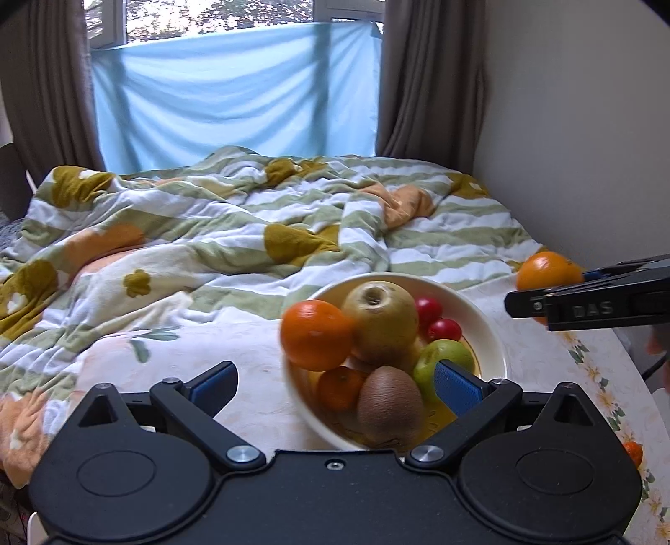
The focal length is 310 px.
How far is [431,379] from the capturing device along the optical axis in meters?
0.219

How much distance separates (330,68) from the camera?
3.646ft

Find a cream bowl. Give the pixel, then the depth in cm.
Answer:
(488, 331), 27.2 cm

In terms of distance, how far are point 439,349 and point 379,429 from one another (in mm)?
75

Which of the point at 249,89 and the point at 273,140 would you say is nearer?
the point at 249,89

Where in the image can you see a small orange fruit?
[632, 453]

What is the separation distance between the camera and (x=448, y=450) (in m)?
0.062

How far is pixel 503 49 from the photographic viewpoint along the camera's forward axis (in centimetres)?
80.0

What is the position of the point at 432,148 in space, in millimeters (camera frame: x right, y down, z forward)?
(446, -663, 1279)

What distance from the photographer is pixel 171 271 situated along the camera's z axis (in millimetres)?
596

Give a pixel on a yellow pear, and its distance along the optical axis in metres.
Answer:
[381,321], 0.244 metres

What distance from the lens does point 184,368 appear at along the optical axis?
0.266 m

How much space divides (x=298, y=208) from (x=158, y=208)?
1.276 ft

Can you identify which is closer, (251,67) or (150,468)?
(150,468)

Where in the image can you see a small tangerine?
(339, 388)

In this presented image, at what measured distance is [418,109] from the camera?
1.131 m

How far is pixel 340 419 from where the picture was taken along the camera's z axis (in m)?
0.226

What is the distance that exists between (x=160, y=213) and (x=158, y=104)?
0.769 metres

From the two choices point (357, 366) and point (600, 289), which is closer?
point (600, 289)

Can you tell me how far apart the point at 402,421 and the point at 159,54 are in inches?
59.46

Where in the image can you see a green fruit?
(446, 356)

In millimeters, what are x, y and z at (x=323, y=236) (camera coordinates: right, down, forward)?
(-29, -136, 744)

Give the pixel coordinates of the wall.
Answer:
(586, 126)
